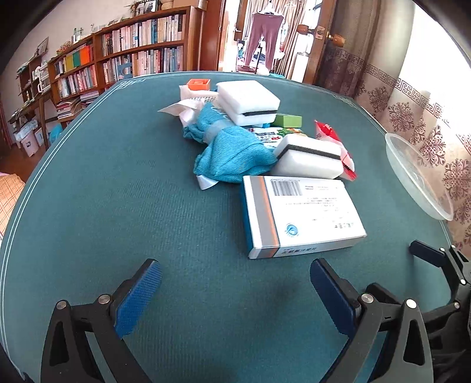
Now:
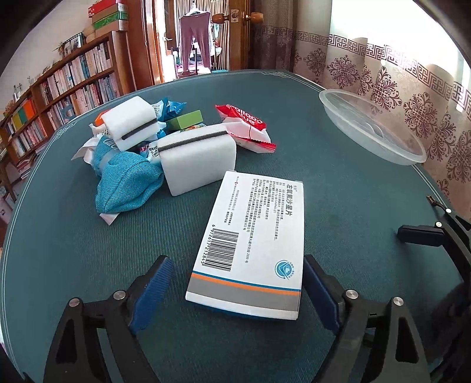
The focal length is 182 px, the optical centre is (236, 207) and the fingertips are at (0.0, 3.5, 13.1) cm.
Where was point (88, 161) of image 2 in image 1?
[185, 119]
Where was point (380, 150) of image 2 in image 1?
[422, 200]
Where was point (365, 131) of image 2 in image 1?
[415, 181]
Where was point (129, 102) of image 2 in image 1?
[248, 83]
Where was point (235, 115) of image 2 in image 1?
[334, 138]
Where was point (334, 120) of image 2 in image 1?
[391, 162]
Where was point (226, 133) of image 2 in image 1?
[339, 159]
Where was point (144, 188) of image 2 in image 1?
[250, 167]
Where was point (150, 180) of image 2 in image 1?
[260, 162]
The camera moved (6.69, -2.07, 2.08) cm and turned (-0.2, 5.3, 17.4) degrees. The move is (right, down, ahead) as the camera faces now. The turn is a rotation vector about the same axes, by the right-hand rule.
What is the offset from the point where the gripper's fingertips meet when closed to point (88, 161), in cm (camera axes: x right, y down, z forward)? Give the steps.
Match in image 1: (185, 119)
Lens distortion: too large to triangulate
Depth ~ 14.4 cm
Right of the camera ~ -16.1 cm
Down from the camera ~ -5.0 cm
Offset = (right, down, depth) - fingertips = (-16.1, -5.0, 14.4) - (0.0, 3.5, 13.1) = (-16.1, -8.5, 1.3) cm
Would the fingertips close on that exact spot? no
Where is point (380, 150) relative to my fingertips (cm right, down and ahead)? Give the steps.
Match in image 1: (422, 200)
Lens distortion: too large to triangulate
Depth ~ 18.2 cm
Right of the camera ~ 19.6 cm
Down from the camera ~ -7.8 cm
Offset = (right, down, depth) - fingertips = (19.6, -7.8, 18.2) - (0.0, 3.5, 13.1) = (19.6, -11.3, 5.1) cm
Would the fingertips close on that exact spot? no
